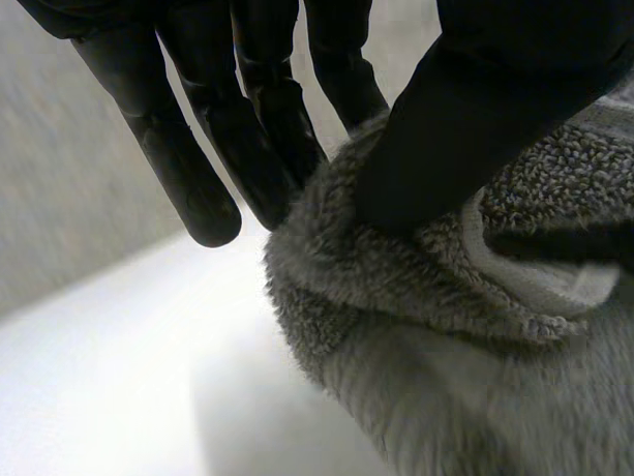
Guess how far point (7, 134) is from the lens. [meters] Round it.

0.51 meters

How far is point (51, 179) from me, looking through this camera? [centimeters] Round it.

54 centimeters

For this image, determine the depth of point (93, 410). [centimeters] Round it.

35 centimeters

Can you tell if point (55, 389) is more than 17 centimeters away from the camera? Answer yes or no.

yes

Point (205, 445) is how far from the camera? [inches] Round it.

12 inches

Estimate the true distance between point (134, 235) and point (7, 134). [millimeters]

196 millimeters

